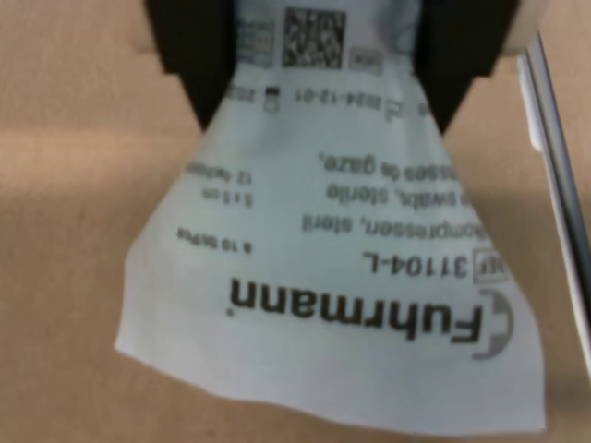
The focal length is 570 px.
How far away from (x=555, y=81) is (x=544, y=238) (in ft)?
0.14

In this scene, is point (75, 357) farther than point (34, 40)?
No

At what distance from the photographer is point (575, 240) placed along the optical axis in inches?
4.63

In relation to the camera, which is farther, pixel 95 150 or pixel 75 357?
pixel 95 150

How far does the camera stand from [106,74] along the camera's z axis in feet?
0.47

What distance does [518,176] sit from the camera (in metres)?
0.13

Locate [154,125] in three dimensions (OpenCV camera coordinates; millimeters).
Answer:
(-34, -22, 134)

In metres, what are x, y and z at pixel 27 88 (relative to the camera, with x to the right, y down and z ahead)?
(-0.066, -0.032, 0.141)

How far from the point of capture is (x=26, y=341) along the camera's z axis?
111mm

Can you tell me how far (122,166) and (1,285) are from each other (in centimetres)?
3.5

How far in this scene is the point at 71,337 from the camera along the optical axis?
11.0 centimetres

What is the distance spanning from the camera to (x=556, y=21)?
147 millimetres

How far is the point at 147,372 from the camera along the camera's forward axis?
106 mm

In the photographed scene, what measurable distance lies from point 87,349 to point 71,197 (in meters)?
0.04

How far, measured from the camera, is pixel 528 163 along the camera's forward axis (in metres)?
0.13

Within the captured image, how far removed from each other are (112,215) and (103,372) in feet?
0.11

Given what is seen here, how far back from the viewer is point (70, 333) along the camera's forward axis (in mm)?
111

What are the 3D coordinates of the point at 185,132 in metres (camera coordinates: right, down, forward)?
(-0.026, -0.020, 0.133)

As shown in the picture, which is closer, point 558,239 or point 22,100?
point 558,239

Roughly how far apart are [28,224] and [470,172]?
9.6 cm

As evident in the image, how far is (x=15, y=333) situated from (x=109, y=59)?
7.1cm
